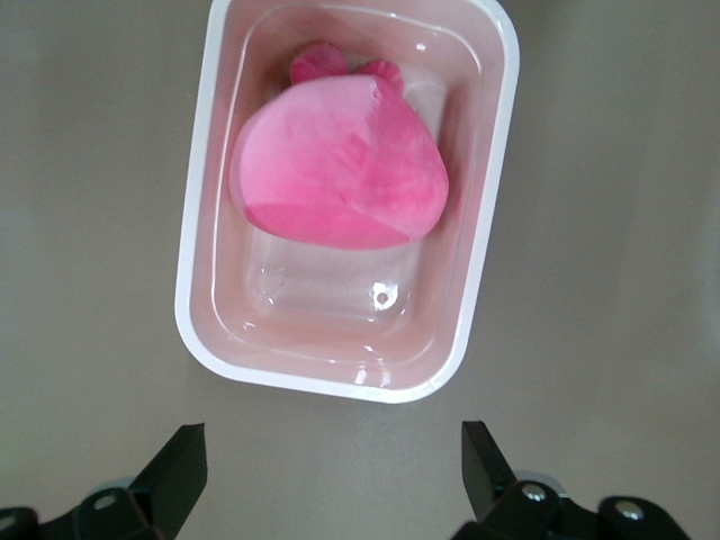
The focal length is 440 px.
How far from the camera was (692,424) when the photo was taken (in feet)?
1.681

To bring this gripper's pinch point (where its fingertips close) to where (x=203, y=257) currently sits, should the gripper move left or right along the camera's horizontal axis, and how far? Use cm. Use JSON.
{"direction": "left", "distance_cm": 11.9}

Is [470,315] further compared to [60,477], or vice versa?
[60,477]

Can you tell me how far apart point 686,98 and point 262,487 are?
64.9 centimetres

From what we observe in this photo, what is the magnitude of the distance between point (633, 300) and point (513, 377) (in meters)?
0.163

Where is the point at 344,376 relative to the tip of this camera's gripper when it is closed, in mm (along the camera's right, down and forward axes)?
(-4, 27, 198)

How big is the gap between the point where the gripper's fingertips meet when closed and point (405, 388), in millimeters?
195

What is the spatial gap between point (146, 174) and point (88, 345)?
0.670 feet

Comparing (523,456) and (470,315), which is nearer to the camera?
(470,315)

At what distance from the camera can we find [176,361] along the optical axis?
1.610ft

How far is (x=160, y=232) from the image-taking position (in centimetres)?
47.3

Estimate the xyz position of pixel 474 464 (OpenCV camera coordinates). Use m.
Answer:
(0.034, 0.058, 0.131)

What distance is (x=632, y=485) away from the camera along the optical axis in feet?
1.707

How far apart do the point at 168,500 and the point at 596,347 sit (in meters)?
0.500

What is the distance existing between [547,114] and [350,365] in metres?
0.340

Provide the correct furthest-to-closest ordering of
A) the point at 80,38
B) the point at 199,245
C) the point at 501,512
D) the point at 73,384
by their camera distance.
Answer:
the point at 73,384 → the point at 80,38 → the point at 199,245 → the point at 501,512

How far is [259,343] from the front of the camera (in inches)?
15.22

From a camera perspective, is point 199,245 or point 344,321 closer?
point 199,245

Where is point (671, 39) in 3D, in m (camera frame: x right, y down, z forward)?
(0.330, -0.248, 0.462)

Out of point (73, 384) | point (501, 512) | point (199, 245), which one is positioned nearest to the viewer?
point (501, 512)

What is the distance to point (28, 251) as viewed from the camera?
473 millimetres

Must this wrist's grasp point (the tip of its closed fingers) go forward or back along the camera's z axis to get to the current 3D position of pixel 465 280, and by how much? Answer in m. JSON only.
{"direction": "forward", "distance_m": 0.188}

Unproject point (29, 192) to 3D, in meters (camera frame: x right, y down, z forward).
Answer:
(-0.360, -0.085, 0.466)

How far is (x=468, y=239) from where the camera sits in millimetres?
357

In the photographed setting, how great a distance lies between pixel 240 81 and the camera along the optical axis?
1.234 ft

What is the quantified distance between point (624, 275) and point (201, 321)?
451mm

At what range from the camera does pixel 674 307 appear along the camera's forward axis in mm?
496
